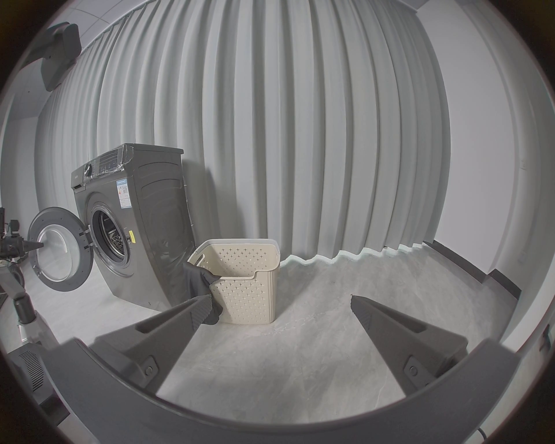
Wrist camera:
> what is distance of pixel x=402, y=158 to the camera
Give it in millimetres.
~868 millimetres
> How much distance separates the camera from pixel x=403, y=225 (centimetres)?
~105.9 centimetres
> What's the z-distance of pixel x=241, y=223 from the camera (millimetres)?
~1081 millimetres
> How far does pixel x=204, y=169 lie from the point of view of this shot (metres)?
~0.938 metres
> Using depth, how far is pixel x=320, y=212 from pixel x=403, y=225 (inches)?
~30.4 inches
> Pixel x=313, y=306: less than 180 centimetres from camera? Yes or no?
yes
